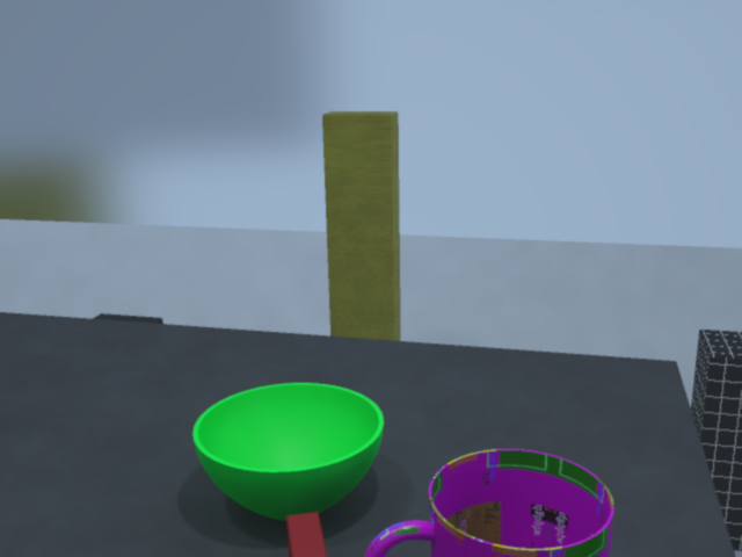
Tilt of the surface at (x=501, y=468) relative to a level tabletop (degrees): 89
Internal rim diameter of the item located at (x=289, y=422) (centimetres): 12.8
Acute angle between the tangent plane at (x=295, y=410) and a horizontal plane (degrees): 68
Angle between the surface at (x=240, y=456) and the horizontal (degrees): 51
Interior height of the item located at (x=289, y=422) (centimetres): 5.8
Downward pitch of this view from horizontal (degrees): 17
